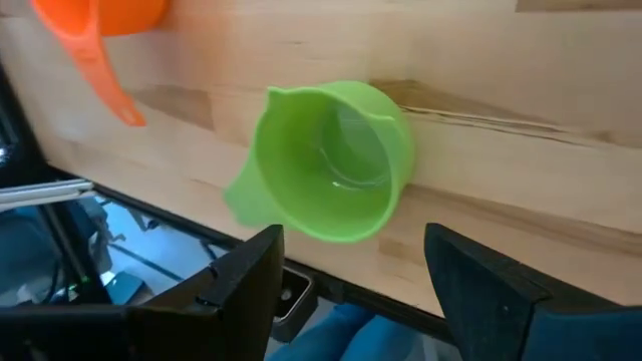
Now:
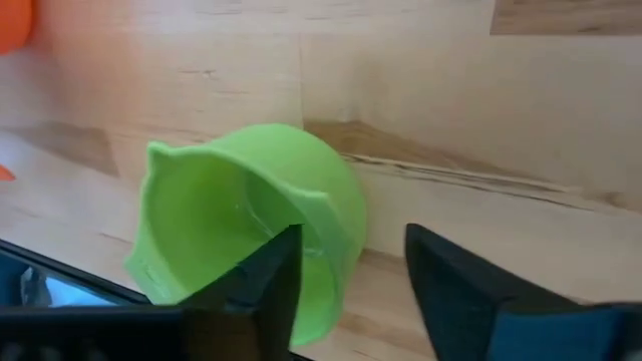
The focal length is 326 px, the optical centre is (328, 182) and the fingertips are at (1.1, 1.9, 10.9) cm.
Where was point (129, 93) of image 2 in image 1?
[232, 61]
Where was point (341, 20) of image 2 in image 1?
[406, 3]
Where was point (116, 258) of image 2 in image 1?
[203, 200]
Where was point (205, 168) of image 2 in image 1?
[297, 111]
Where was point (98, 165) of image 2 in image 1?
[199, 121]
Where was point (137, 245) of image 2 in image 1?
[242, 172]
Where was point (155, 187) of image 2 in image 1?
[265, 122]
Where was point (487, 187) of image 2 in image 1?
[508, 129]
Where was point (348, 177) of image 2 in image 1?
[404, 122]
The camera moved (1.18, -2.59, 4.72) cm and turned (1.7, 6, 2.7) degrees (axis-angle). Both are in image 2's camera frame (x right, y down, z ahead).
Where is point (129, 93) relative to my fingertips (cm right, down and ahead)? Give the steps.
In image 1: (232, 61)
Lens distortion: small
Without the rotation = (232, 61) rotated by (-1.7, -6, -2.7) degrees = (189, 73)
Parallax in x = 189 - 129 = 60 px
Pixels from centre = 189 - 328 = -139 px
Depth = (focal length * move right - pixels from centre * move ahead) / parallax = (326 * 1.18 - (-139) * 4.72) / 60 = (384.68 - (-656.08)) / 60 = 1040.76 / 60 = 17.3 cm
Right of the camera: about -10.7 cm
Down from the camera: about -4.8 cm
From the fingertips = (right, down, depth) - fingertips = (-10.7, -4.8, 17.3) - (1.1, 1.9, 10.9) = (-11.8, -6.7, 6.4) cm
Between the fingers? no
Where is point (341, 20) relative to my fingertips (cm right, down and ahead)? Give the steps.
In image 1: (406, 3)
Lens distortion: small
Without the rotation = (406, 3) rotated by (-1.7, -6, -2.7) degrees = (362, 16)
Parallax in x = 362 - 341 = 21 px
Pixels from centre = 362 - 328 = 34 px
Depth = (focal length * move right - pixels from centre * move ahead) / parallax = (326 * 1.18 - 34 * 4.72) / 21 = (384.68 - 160.48) / 21 = 224.2 / 21 = 10.7 cm
Right of the camera = (x - centre x) * depth / focal length = (341 - 328) * 10.7 / 326 = 0.4 cm
Down from the camera = (y - centre y) * depth / focal length = (20 - 182) * 10.7 / 326 = -5.3 cm
From the fingertips = (right, down, depth) - fingertips = (0.4, -5.3, 10.7) - (1.1, 1.9, 10.9) = (-0.7, -7.2, -0.2) cm
Between the fingers? no
